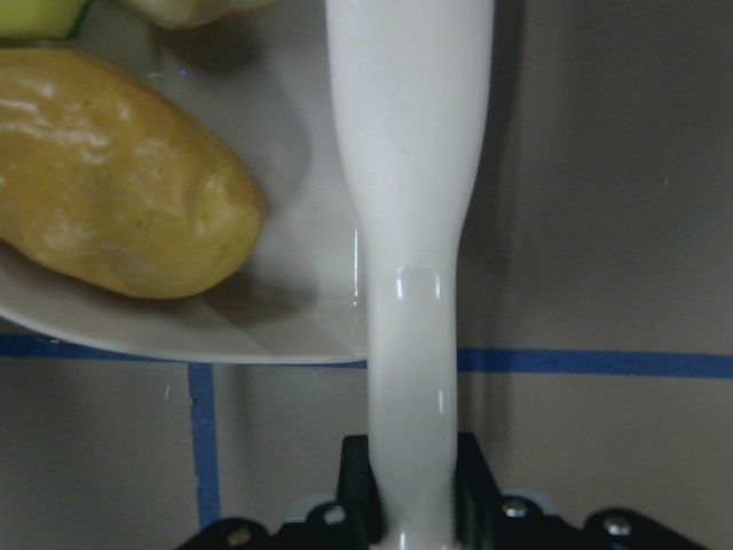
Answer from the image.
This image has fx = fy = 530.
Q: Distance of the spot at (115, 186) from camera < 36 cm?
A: Yes
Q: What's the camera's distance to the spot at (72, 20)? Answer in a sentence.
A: Its depth is about 16.6 cm.
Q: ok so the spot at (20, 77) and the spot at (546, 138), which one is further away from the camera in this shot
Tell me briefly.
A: the spot at (546, 138)
